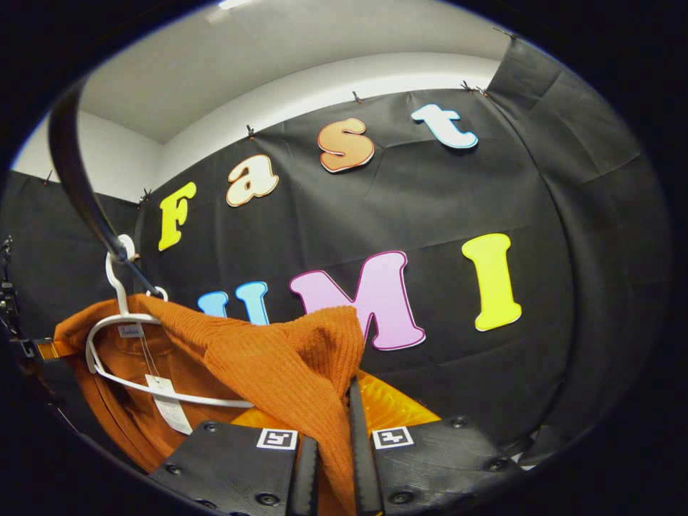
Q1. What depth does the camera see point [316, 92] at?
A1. Maybe 49.7 in.

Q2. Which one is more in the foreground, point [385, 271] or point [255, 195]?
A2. I'd say point [385, 271].

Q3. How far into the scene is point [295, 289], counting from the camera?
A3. 26.1 in or so.

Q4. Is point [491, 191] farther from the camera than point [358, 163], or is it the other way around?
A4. Point [358, 163] is the farther one.

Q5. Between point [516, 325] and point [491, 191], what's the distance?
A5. I get 18.2 in.

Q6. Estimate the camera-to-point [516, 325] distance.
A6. It's about 19.1 in away.

